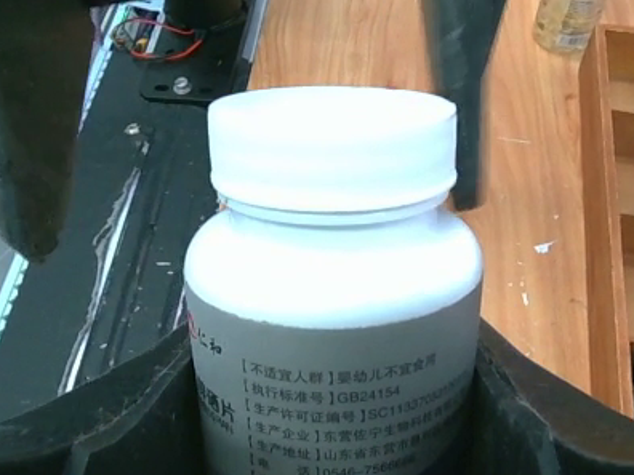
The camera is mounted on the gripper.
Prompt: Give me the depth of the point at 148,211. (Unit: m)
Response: 0.444

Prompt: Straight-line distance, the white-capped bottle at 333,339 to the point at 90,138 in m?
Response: 0.440

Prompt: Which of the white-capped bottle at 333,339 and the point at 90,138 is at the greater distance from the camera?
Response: point at 90,138

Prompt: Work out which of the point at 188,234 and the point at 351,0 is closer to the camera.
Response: point at 188,234

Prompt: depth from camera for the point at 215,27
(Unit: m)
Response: 0.523

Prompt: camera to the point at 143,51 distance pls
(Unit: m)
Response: 0.523

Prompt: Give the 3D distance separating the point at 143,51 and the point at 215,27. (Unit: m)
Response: 0.062

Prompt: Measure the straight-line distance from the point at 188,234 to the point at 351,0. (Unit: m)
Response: 0.267

